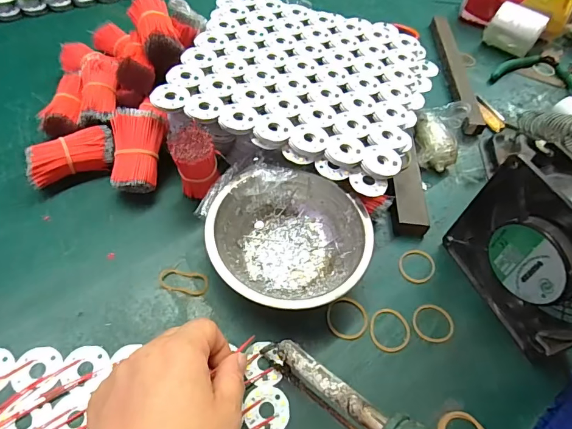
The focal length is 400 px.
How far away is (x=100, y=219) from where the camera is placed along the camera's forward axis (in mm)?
342

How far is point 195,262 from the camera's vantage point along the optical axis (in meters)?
0.333

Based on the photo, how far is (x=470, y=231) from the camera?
0.354 metres

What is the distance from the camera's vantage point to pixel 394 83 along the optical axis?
15.39 inches

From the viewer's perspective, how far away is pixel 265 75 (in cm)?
37.2

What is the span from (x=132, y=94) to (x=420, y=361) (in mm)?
346

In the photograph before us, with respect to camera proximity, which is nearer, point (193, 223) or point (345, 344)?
point (345, 344)

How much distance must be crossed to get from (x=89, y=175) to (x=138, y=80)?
101 mm

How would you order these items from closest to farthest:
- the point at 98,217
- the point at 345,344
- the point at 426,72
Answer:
the point at 345,344 < the point at 98,217 < the point at 426,72

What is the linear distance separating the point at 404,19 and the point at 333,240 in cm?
43.5

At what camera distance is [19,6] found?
1.569 feet

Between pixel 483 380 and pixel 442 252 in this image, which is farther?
pixel 442 252

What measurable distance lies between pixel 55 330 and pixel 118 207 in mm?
112

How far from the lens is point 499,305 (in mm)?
341

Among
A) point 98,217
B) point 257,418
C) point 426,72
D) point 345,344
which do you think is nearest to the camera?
point 257,418

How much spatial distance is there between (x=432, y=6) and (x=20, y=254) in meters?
0.662

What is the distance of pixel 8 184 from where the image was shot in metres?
0.353

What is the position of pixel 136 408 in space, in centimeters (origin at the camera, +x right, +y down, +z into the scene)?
(-7.7, 9.9, 20.6)

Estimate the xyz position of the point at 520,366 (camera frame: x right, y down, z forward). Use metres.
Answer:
(0.181, 0.118, 0.321)

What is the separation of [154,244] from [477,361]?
0.275 meters

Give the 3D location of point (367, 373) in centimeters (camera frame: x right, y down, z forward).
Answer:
(6.0, 11.7, 30.2)

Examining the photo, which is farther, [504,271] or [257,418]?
[504,271]

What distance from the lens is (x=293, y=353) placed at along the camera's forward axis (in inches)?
10.42
